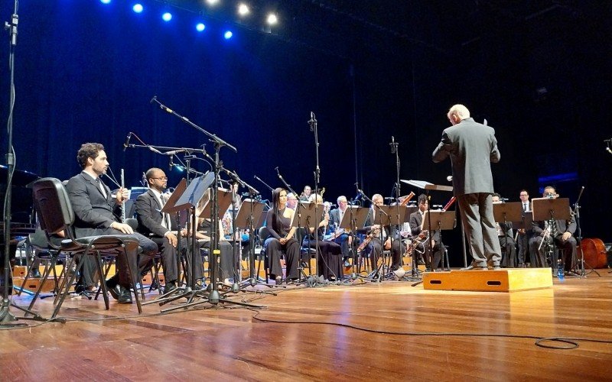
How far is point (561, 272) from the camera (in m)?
6.781
